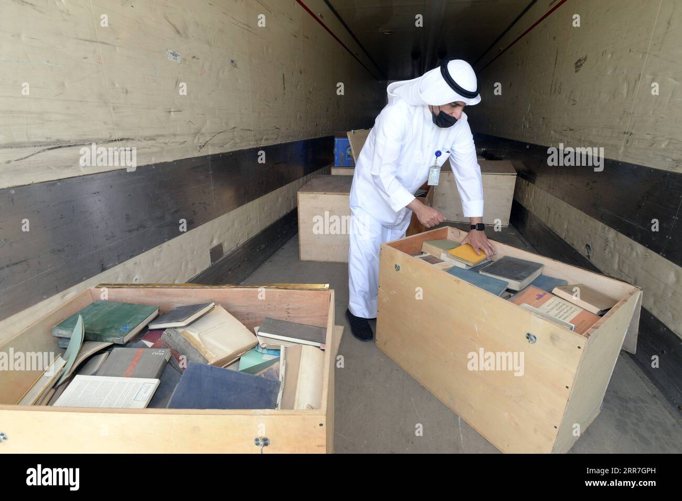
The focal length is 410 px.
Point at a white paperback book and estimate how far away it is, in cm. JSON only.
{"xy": [108, 393], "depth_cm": 103.4}
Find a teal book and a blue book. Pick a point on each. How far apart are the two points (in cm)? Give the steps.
Teal book: at (109, 321), depth: about 125.7 cm
Blue book: at (222, 389), depth: about 102.5 cm
Gap across the image: about 43.2 cm
Depth gap = 125.7 - 102.5 = 23.2 cm
Distance = sqrt(gap across the image^2 + depth gap^2) = sqrt(43.2^2 + 23.2^2) = 49.0 cm
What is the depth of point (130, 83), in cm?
172.0
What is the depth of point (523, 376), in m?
1.409
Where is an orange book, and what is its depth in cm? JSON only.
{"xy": [556, 308], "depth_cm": 140.4}
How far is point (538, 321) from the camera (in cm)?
130.0
